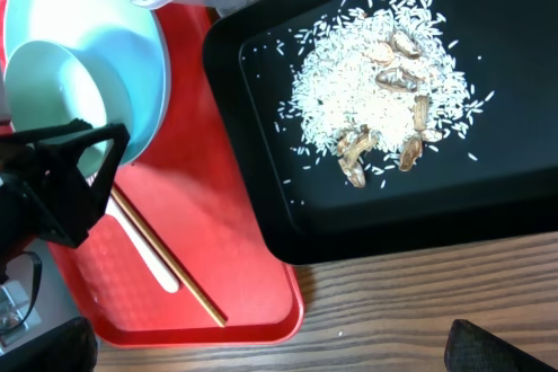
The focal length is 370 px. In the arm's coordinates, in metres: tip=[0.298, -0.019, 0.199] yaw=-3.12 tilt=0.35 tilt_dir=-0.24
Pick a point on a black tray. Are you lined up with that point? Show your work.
Black tray: at (548, 182)
Spot straight below the gripper: (362, 164)
Gap right in the picture ≈ 0.120 m
Gap up in the picture ≈ -0.002 m
Picture right, in the arm's axes = (cos(yaw), sin(yaw)) = (cos(-3.12), sin(-3.12)) = (-1.000, -0.022)
Picture up, in the arm's axes = (-sin(yaw), cos(yaw)) = (0.022, -1.000)
Move = gap right × picture right + gap up × picture up = 0.120 × (-1.000, -0.022) + (-0.002) × (0.022, -1.000) = (-0.120, -0.001) m
Goal = tip + move = (0.298, -0.019) + (-0.120, -0.001) = (0.178, -0.020) m
Length of the move = √((-0.120)² + (-0.001)²) = 0.120 m
Lined up (within 0.02 m)? 0.120 ≥ 0.02, so no
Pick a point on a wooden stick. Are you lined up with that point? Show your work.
Wooden stick: at (120, 198)
Spot straight below the gripper: (362, 164)
Gap right in the picture ≈ -0.240 m
Gap up in the picture ≈ -0.057 m
Picture right, in the arm's axes = (cos(yaw), sin(yaw)) = (cos(-3.12), sin(-3.12)) = (-1.000, -0.022)
Picture up, in the arm's axes = (-sin(yaw), cos(yaw)) = (0.022, -1.000)
Move = gap right × picture right + gap up × picture up = -0.240 × (-1.000, -0.022) + (-0.057) × (0.022, -1.000) = (0.239, 0.062) m
Goal = tip + move = (0.298, -0.019) + (0.239, 0.062) = (0.537, 0.043) m
Length of the move = √(0.239² + 0.062²) = 0.247 m
Lined up (within 0.02 m)? 0.247 ≥ 0.02, so no
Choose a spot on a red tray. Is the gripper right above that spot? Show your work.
Red tray: at (182, 185)
Spot straight below the gripper: (362, 164)
Gap right in the picture ≈ -0.167 m
Gap up in the picture ≈ -0.036 m
Picture right, in the arm's axes = (cos(yaw), sin(yaw)) = (cos(-3.12), sin(-3.12)) = (-1.000, -0.022)
Picture up, in the arm's axes = (-sin(yaw), cos(yaw)) = (0.022, -1.000)
Move = gap right × picture right + gap up × picture up = -0.167 × (-1.000, -0.022) + (-0.036) × (0.022, -1.000) = (0.166, 0.040) m
Goal = tip + move = (0.298, -0.019) + (0.166, 0.040) = (0.464, 0.021) m
Length of the move = √(0.166² + 0.040²) = 0.171 m
Lined up (within 0.02 m)? 0.171 ≥ 0.02, so no
